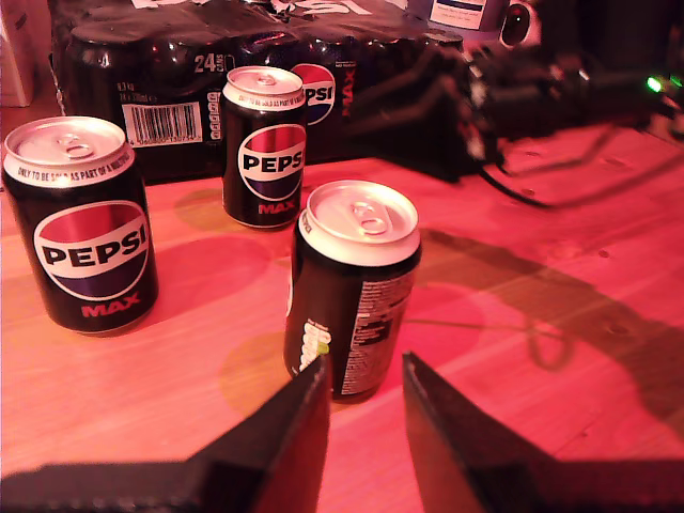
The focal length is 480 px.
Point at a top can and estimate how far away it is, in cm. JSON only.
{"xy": [258, 88], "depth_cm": 33.9}
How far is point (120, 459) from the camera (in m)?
0.24
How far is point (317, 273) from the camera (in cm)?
22.3
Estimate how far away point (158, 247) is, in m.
0.37
